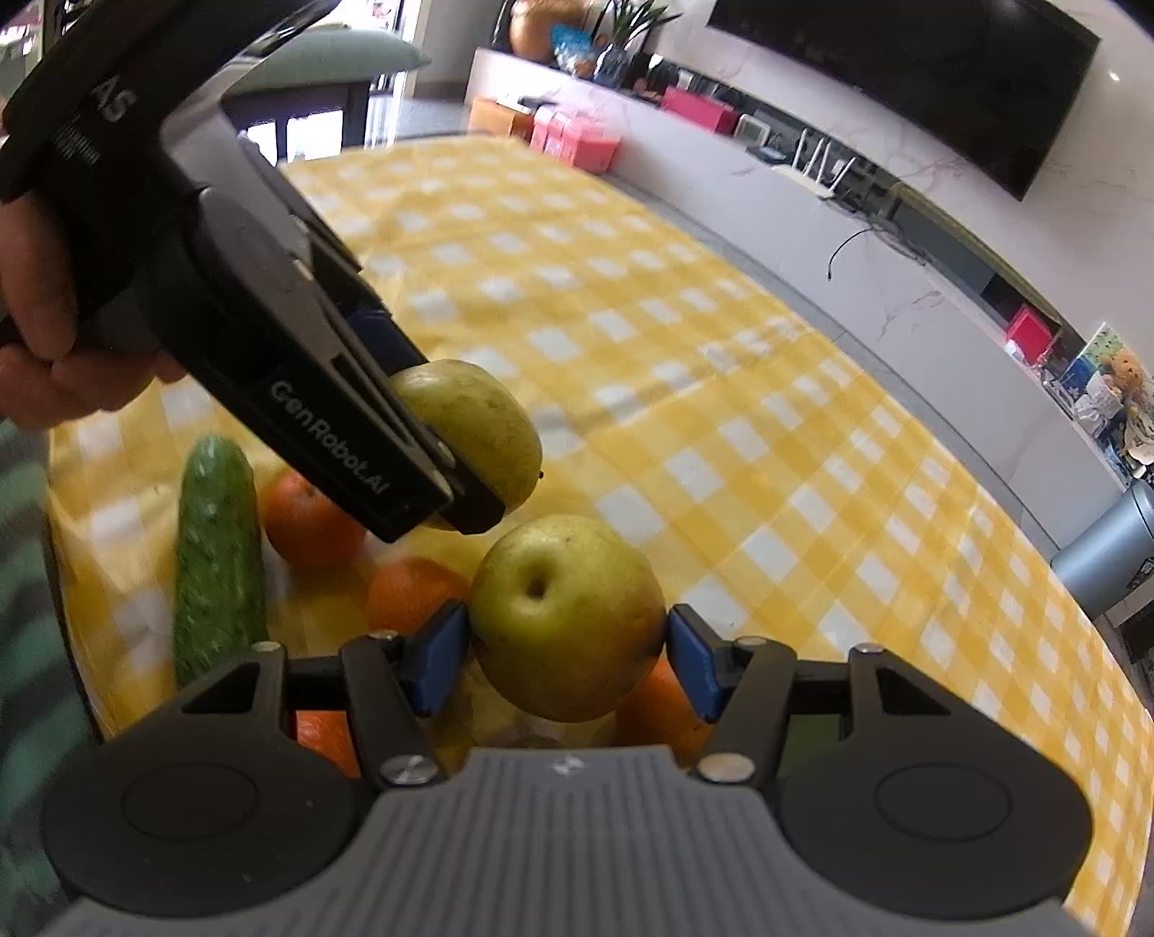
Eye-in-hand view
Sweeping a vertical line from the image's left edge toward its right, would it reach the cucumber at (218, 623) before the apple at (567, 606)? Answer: yes
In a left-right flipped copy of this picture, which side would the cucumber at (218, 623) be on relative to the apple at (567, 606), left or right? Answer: right
